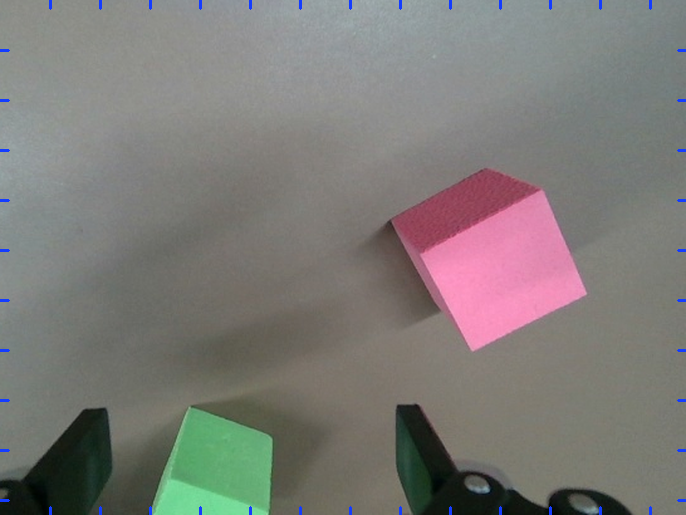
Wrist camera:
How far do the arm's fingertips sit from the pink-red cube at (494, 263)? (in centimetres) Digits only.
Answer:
12.7
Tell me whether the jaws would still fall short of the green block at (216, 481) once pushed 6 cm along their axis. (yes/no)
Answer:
yes
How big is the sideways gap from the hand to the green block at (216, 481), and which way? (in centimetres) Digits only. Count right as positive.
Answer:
-2.7
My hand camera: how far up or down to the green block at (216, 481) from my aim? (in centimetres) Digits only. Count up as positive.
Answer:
-8.6
